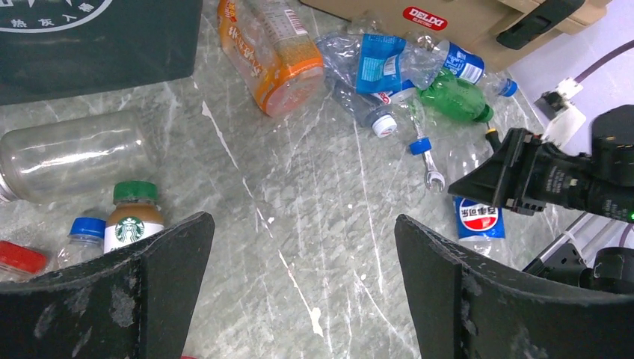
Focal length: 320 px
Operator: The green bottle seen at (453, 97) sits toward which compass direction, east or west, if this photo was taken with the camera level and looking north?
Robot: east
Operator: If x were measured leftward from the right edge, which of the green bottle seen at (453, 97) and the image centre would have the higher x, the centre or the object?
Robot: the centre
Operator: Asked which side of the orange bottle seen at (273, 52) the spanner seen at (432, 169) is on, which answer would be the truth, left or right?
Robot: right
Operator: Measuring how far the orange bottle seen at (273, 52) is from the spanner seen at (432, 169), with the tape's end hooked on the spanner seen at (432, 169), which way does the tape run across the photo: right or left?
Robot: left
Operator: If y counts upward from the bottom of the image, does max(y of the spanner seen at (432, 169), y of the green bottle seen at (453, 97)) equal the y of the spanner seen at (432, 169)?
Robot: no
